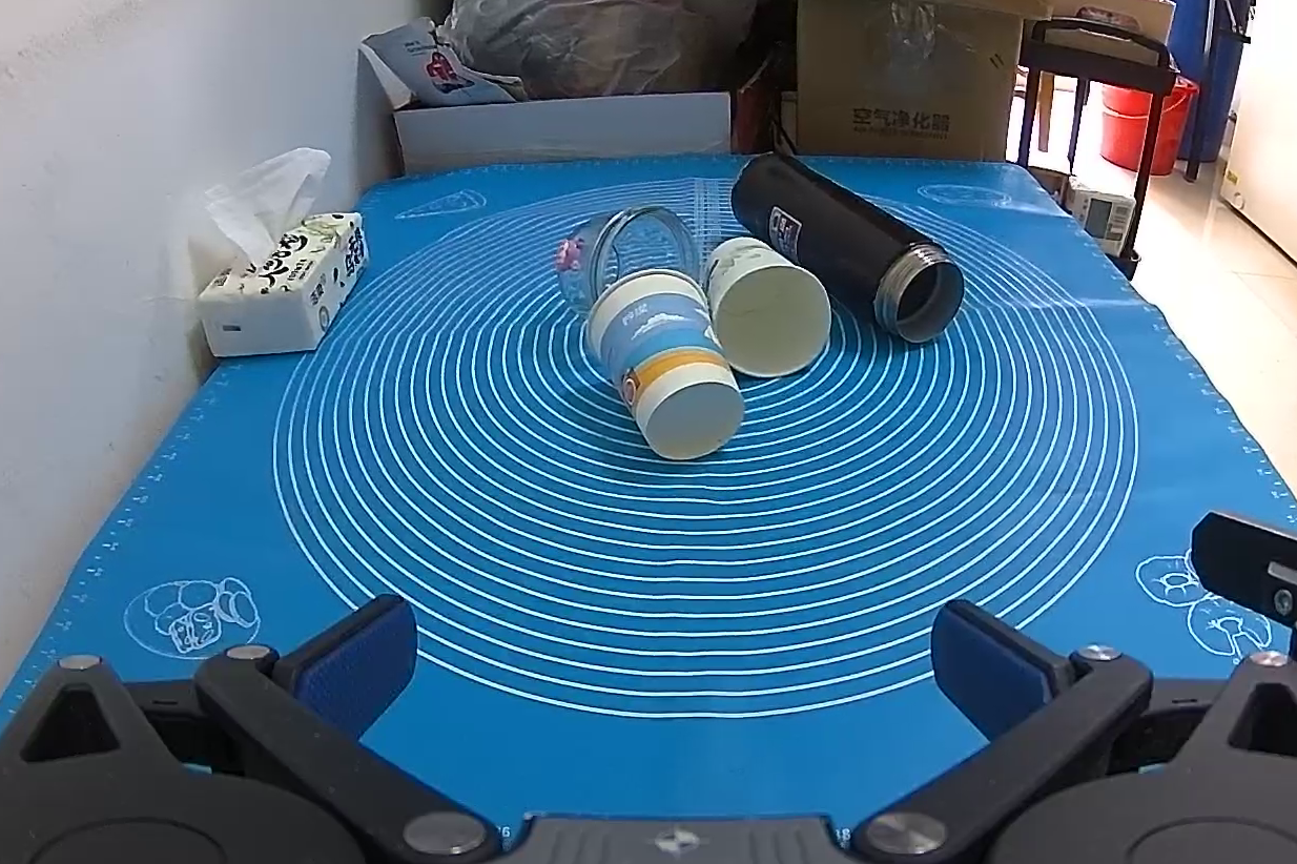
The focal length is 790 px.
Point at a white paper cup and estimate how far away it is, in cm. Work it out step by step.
Pixel: (650, 326)
Edge pixels: (622, 280), (722, 445)
Size in pixels = √((722 − 622)² + (445 − 280)²) = 193 px
Real size ≈ 10.2 cm
Distance = focal length × real size ÷ size in pixels = 790 × 10.2 ÷ 193 = 41.8 cm
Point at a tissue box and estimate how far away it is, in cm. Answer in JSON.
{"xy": [275, 307], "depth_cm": 47.1}
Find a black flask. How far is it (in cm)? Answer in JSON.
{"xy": [877, 264], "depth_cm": 45.1}
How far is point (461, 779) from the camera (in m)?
0.256
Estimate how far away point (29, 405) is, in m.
0.321
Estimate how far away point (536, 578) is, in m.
0.336
